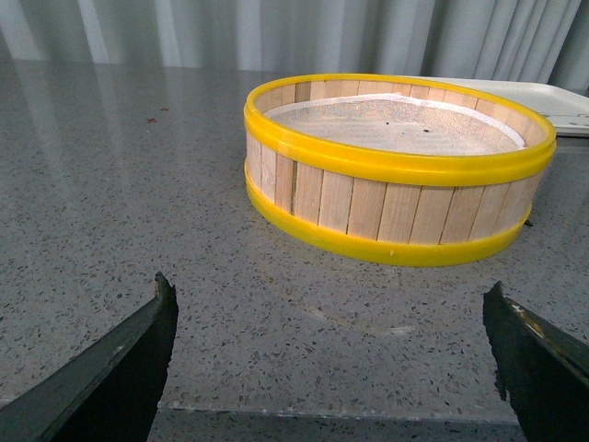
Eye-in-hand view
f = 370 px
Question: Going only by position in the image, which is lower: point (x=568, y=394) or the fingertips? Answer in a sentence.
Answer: Point (x=568, y=394) is lower in the image.

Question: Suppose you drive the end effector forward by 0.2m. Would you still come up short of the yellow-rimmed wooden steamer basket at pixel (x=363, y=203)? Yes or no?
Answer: No

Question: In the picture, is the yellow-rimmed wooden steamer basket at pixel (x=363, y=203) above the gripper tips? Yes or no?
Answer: Yes.

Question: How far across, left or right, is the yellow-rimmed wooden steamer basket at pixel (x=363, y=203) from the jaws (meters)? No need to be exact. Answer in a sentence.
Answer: To be in line with the yellow-rimmed wooden steamer basket at pixel (x=363, y=203), the fingertips should slide 0.03m right.

